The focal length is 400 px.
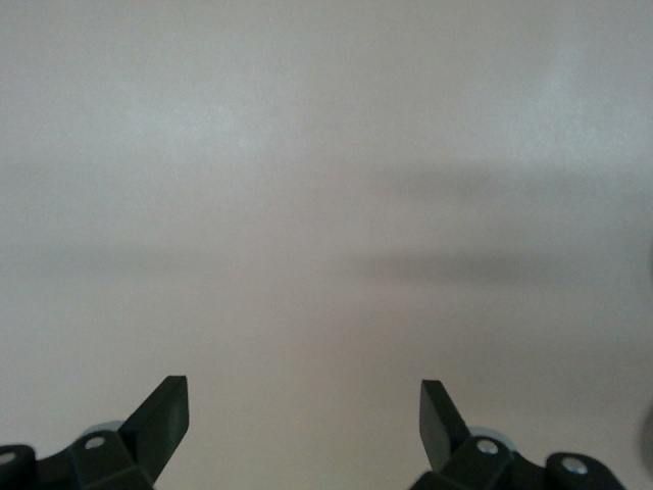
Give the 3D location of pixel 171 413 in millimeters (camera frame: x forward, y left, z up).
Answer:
(135, 54, -57)

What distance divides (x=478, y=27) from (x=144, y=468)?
457 millimetres

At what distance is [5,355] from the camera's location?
1.612ft

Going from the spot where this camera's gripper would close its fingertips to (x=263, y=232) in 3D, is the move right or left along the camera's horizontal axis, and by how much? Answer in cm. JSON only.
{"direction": "left", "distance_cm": 6.5}

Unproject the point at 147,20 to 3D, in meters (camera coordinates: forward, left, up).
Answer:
(0.407, 0.189, 0.237)

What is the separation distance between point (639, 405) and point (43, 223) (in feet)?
2.450

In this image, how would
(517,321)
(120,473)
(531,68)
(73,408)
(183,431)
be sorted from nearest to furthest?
(120,473), (183,431), (531,68), (517,321), (73,408)

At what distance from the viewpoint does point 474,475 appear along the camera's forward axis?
0.092 meters

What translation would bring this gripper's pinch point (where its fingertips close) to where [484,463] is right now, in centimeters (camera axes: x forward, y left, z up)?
(-6.6, -4.9, 0.9)

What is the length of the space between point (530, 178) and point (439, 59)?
0.161 meters

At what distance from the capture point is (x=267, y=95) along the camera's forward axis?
16.52 inches

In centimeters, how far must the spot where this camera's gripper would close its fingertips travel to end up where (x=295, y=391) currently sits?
34.6

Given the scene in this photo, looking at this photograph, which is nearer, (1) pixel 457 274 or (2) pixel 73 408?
(1) pixel 457 274

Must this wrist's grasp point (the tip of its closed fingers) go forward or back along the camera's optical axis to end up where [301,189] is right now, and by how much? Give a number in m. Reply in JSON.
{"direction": "forward", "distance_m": 0.275}

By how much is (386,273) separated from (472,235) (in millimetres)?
106

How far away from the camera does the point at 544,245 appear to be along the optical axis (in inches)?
17.52

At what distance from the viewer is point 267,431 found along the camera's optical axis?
0.503 meters

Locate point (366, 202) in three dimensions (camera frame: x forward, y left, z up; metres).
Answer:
(0.440, -0.041, 0.052)

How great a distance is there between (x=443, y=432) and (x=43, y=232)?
19.92 inches

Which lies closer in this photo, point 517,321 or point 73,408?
point 517,321

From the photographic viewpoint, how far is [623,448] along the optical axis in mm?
494

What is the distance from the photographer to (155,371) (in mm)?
490

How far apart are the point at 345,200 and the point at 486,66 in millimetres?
201

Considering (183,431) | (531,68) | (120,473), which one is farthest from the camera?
(531,68)

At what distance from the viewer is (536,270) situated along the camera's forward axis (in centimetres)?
45.1

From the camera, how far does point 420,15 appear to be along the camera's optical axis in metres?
0.400

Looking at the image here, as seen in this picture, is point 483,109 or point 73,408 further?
point 73,408
